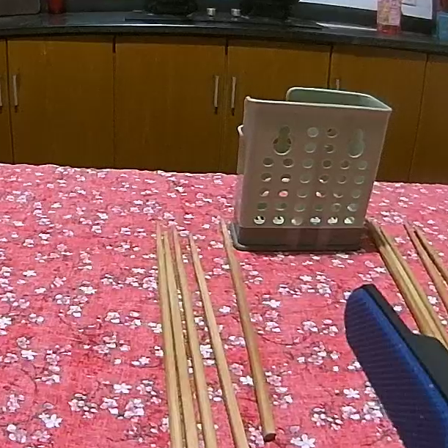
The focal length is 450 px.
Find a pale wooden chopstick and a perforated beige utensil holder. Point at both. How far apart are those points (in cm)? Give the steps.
Pale wooden chopstick: pixel (210, 320), depth ≈ 31.2 cm
Perforated beige utensil holder: pixel (307, 160), depth ≈ 38.4 cm
Gap across the image ≈ 14.9 cm
Depth gap = 38.4 - 31.2 = 7.2 cm
Distance = sqrt(gap across the image^2 + depth gap^2) = sqrt(14.9^2 + 7.2^2) = 16.5 cm
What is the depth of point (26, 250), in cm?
40.1
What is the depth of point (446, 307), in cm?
31.3
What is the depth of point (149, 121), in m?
1.576
